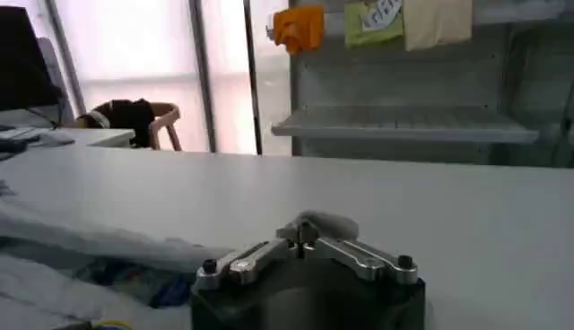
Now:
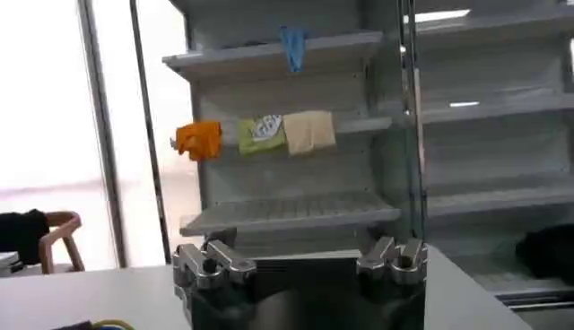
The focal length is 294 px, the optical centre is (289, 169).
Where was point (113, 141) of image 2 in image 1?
[206, 34]
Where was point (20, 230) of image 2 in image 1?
[131, 117]
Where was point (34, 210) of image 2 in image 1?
[142, 99]
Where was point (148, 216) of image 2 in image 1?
[238, 114]
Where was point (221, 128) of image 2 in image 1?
[324, 15]
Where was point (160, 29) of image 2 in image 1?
out of view
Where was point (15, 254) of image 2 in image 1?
[132, 131]
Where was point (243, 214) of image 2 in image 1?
[337, 119]
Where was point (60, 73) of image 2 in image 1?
out of view
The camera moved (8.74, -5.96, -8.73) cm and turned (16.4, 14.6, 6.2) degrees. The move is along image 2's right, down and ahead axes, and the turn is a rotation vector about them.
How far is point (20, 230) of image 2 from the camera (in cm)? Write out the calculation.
In image 1: (131, 117)
Lens distortion: small
Corrected for the turn = (131, 117) rotated by (-16.4, -14.6, -6.2) degrees = (15, 226)
Parallax in x = 15 - 20 = -5 px, too small to triangulate
Estimated depth ≈ 165.7 cm
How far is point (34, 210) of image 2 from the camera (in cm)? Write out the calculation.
In image 1: (142, 99)
Lens distortion: small
Corrected for the turn = (142, 99) rotated by (-16.4, -14.6, -6.2) degrees = (33, 203)
Parallax in y = 203 - 210 = -7 px, too small to triangulate
Estimated depth ≈ 175.6 cm
